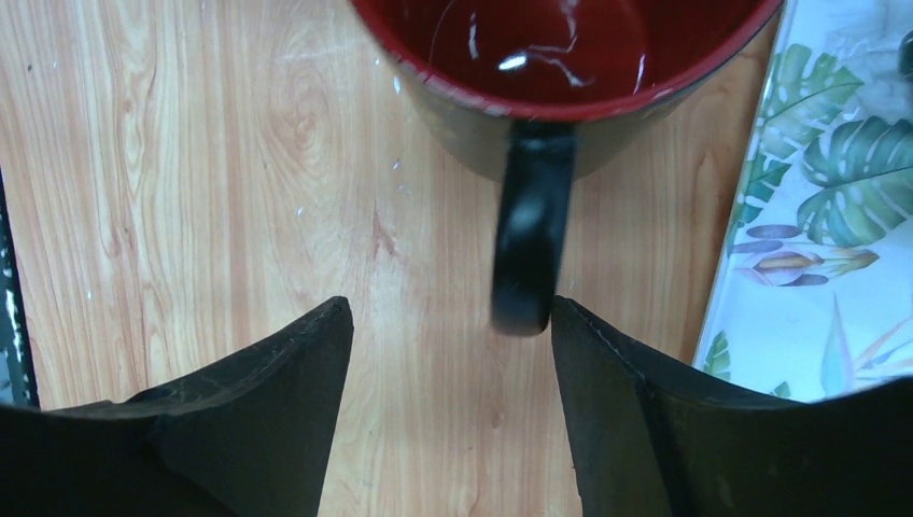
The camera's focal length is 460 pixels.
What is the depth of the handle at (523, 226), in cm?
10.1
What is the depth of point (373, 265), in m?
0.234
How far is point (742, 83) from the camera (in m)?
0.206
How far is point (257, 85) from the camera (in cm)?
22.3
